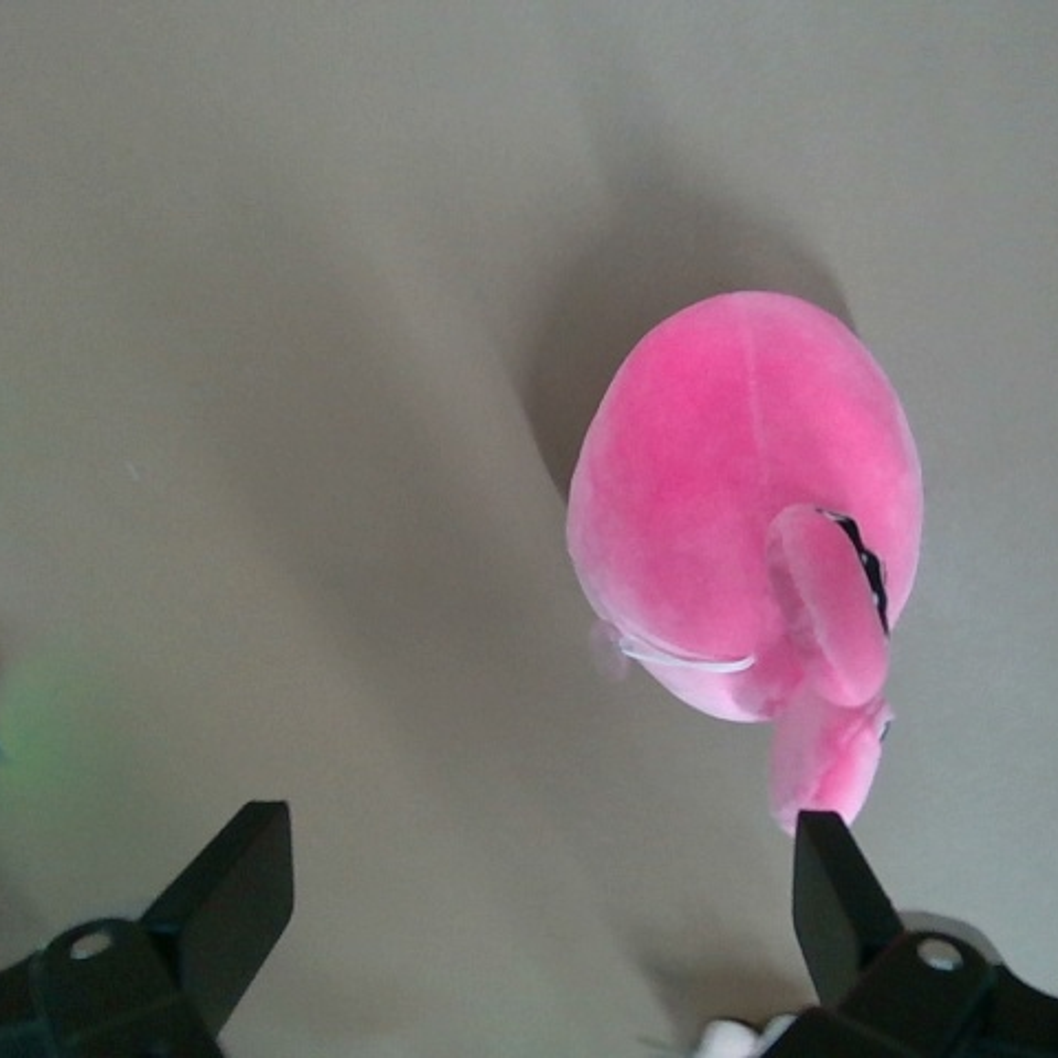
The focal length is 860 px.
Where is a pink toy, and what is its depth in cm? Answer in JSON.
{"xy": [746, 516], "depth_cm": 29.4}
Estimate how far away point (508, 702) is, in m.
0.506
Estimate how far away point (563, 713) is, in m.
0.508
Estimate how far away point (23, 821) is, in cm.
60.0
